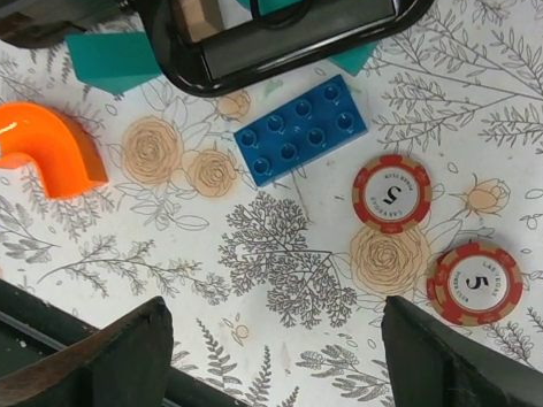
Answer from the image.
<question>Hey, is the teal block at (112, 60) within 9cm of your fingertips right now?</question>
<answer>no</answer>
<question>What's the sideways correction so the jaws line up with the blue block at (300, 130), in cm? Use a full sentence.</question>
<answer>Lining my fingers up with the blue block at (300, 130) takes a sideways move of 1.1cm right.</answer>
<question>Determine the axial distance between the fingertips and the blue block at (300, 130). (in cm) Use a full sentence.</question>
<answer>Only counting the approach direction, the blue block at (300, 130) is forward of the fingertip plane by 12.6cm.</answer>
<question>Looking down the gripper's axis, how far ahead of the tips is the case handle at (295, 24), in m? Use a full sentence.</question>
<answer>Only counting the approach direction, the case handle at (295, 24) is forward of the fingertip plane by 0.137m.</answer>
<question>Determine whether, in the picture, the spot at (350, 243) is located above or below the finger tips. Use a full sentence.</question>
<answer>In the picture, the spot at (350, 243) is above the finger tips.</answer>
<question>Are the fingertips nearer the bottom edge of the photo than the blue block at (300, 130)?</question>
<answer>Yes.</answer>
